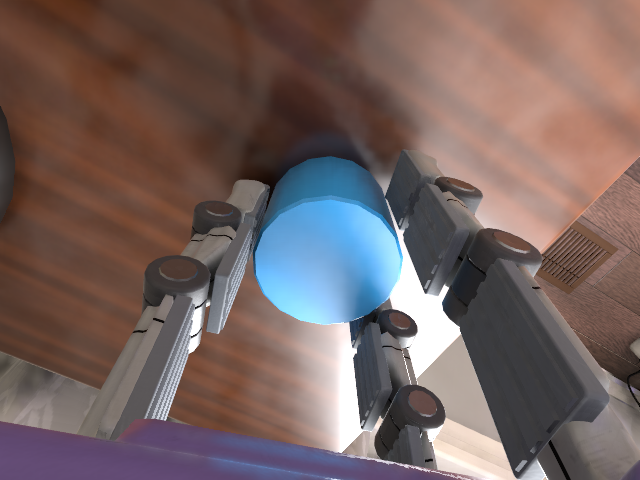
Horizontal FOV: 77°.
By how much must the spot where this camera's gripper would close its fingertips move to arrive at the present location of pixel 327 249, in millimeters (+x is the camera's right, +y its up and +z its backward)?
(3, -1, 15)

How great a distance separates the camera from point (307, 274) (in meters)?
0.137

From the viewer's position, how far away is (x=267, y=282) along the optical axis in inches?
5.47

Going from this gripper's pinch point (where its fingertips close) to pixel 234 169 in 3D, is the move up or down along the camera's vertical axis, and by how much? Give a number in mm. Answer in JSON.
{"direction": "up", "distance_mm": 31}

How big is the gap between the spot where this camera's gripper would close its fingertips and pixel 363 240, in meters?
0.022

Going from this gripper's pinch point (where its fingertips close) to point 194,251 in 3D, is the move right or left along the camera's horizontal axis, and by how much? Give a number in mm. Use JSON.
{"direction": "left", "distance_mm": 34}

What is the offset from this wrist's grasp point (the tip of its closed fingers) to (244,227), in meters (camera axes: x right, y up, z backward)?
(-0.022, 0.006, 0.024)

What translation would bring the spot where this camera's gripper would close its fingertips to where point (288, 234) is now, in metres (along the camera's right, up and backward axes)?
(-0.009, 0.003, 0.017)

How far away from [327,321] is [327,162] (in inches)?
2.37

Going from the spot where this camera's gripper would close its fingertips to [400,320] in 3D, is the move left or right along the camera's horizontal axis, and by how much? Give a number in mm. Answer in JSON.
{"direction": "right", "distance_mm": 30}

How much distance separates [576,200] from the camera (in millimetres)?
169

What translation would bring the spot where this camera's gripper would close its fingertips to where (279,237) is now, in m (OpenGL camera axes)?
(-0.012, 0.003, 0.016)

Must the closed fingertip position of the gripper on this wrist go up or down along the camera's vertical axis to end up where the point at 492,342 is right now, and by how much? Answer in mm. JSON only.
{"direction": "down", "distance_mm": 18}

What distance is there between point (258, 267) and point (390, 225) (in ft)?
0.151

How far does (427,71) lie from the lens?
147mm

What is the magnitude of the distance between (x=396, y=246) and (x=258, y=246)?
45mm

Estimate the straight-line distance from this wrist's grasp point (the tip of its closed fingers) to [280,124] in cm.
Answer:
5.0

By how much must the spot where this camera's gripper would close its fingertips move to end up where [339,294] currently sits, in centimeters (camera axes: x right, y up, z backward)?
(0.7, -1.7, 0.6)

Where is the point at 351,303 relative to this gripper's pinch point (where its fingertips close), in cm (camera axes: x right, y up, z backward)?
(1.2, -2.1, 0.5)

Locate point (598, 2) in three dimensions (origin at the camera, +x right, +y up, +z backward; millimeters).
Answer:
(94, 80, -136)
